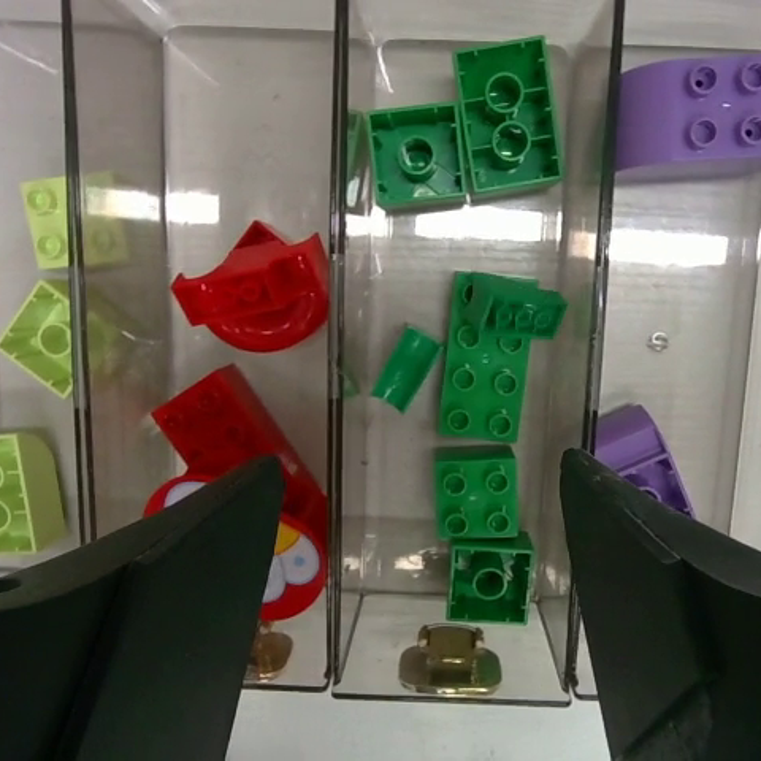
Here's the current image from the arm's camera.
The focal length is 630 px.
Compared with the jaws, is the green brick near column 3, row 500 on the left or the right? Answer in a sentence.
=> Measured against the claw, the green brick near column 3, row 500 lies left.
How far must the arm move sideways so the gripper is aligned with the purple lego near column 701, row 118? Answer in a sentence.
=> To line the gripper up with the purple lego near column 701, row 118, it needs to move 3.5 inches right.
Sideways, where's the red lego near column 265, row 300 compared to the fingertips? Answer in a sentence.
=> The off-center distance of the red lego near column 265, row 300 from the gripper centerline is 2.1 inches left.
From the tips of the fingers, how far forward along the approach axis is the green brick near column 3, row 500? Answer in a sentence.
=> Along the gripper's pointing direction, the green brick near column 3, row 500 lies ahead of the fingertips by 1.5 inches.
